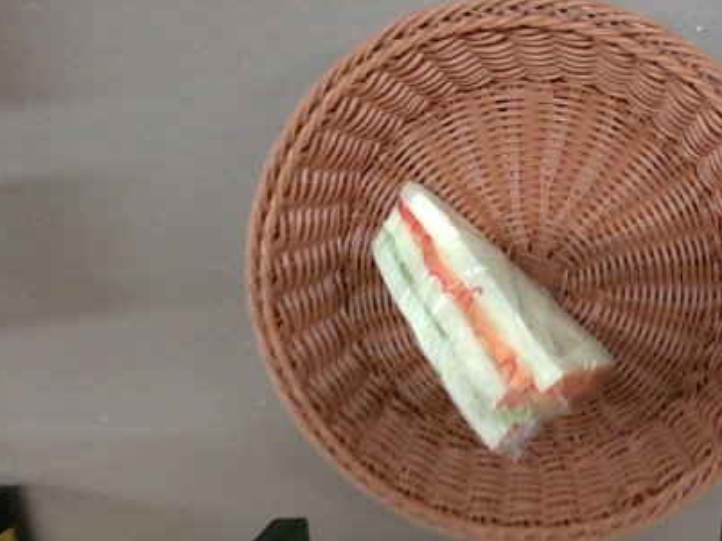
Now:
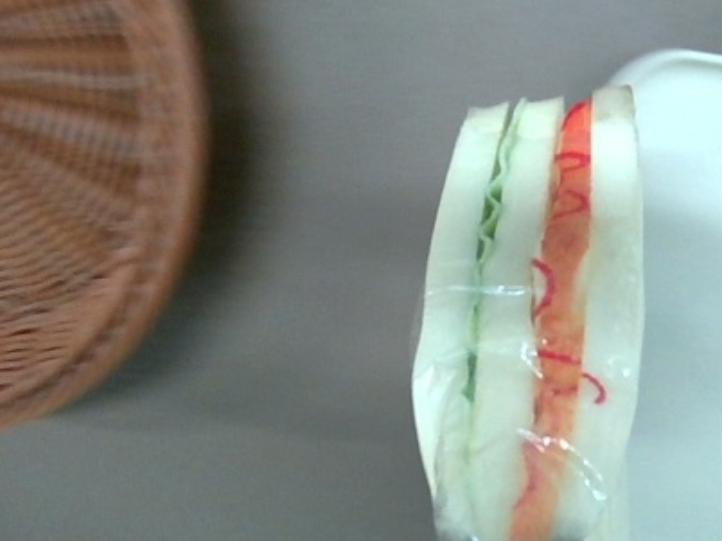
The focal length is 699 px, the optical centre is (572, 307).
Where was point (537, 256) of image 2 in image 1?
out of view
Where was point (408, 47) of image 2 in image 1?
out of view
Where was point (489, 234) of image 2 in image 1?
out of view
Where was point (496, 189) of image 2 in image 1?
out of view
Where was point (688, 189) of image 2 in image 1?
out of view
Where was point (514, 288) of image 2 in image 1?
out of view
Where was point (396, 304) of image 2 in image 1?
out of view
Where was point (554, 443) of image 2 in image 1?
out of view
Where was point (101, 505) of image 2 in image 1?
out of view
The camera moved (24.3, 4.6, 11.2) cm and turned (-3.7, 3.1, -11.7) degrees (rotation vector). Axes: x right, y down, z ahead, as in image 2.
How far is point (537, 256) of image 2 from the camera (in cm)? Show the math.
In image 1: out of view, so can't triangulate
Depth ≈ 14.1 cm
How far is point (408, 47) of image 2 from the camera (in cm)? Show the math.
In image 1: out of view, so can't triangulate
Depth ≈ 28.8 cm
